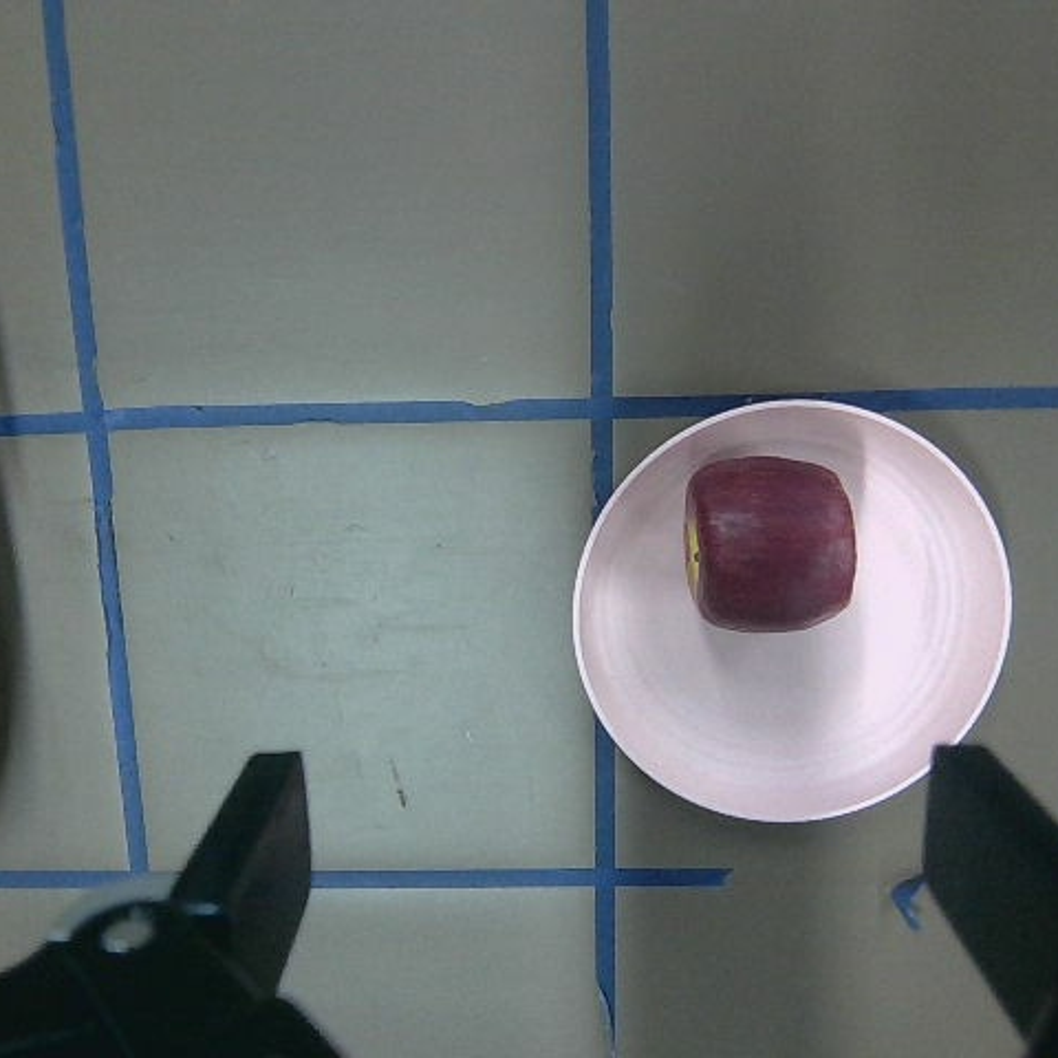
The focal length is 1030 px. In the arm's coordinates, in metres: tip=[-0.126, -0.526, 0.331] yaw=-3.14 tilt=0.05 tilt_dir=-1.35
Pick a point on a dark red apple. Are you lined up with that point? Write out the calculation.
Dark red apple: pixel (772, 543)
Where the gripper would land: (588, 493)
Gap right in the picture ≈ 0.072 m
Gap up in the picture ≈ -0.010 m
Picture right, in the arm's axes = (cos(yaw), sin(yaw)) = (cos(-3.14), sin(-3.14)) = (-1.000, -0.002)
Picture up, in the arm's axes = (-sin(yaw), cos(yaw)) = (0.002, -1.000)
Move = gap right * picture right + gap up * picture up = 0.072 * (-1.000, -0.002) + (-0.010) * (0.002, -1.000) = (-0.072, 0.010) m
Goal = tip + move = (-0.126, -0.526) + (-0.072, 0.010) = (-0.198, -0.516) m
Distance to move = sqrt((-0.072)^2 + 0.010^2) = 0.073 m
Lined up (within 0.02 m)? 0.073 >= 0.02, so no
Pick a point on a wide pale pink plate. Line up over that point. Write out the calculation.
Wide pale pink plate: pixel (810, 728)
Where the gripper would land: (588, 493)
Gap right in the picture ≈ 0.108 m
Gap up in the picture ≈ -0.116 m
Picture right, in the arm's axes = (cos(yaw), sin(yaw)) = (cos(-3.14), sin(-3.14)) = (-1.000, -0.002)
Picture up, in the arm's axes = (-sin(yaw), cos(yaw)) = (0.002, -1.000)
Move = gap right * picture right + gap up * picture up = 0.108 * (-1.000, -0.002) + (-0.116) * (0.002, -1.000) = (-0.108, 0.116) m
Goal = tip + move = (-0.126, -0.526) + (-0.108, 0.116) = (-0.234, -0.410) m
Distance to move = sqrt((-0.108)^2 + 0.116^2) = 0.158 m
Lined up before moving (within 0.02 m)? 0.158 >= 0.02, so no
